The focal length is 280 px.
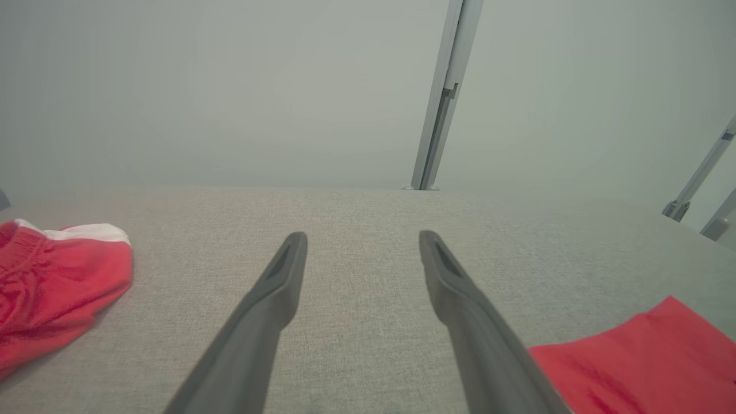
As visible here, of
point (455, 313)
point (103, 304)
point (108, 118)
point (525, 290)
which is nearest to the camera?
point (455, 313)

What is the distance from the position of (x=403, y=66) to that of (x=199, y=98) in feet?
1.392

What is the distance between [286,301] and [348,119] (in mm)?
603

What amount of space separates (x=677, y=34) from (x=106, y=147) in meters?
1.348

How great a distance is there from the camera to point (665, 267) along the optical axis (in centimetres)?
31.5

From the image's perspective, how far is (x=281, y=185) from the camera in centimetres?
68.8

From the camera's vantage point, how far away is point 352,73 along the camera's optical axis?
0.598 m

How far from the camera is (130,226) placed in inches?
11.13

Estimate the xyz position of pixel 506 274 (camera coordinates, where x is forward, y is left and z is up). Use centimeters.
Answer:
(26.8, -13.1, -6.9)

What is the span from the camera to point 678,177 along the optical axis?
887mm

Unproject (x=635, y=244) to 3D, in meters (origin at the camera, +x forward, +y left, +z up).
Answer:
(0.357, -0.346, -0.054)

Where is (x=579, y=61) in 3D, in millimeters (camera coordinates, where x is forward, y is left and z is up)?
(666, -511, 337)

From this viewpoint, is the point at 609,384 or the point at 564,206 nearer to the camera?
the point at 609,384

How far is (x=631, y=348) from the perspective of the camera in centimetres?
19.0

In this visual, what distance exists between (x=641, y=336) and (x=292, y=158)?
2.064ft

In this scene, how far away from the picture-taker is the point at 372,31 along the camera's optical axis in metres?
0.566

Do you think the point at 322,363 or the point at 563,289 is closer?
the point at 322,363

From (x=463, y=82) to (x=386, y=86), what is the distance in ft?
0.610

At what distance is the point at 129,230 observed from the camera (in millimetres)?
277

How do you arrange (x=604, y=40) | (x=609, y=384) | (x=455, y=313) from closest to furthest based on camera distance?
(x=455, y=313), (x=609, y=384), (x=604, y=40)

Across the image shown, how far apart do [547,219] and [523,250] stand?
119mm

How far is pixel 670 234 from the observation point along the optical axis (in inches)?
15.79

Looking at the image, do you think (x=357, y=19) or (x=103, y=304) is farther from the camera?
(x=357, y=19)
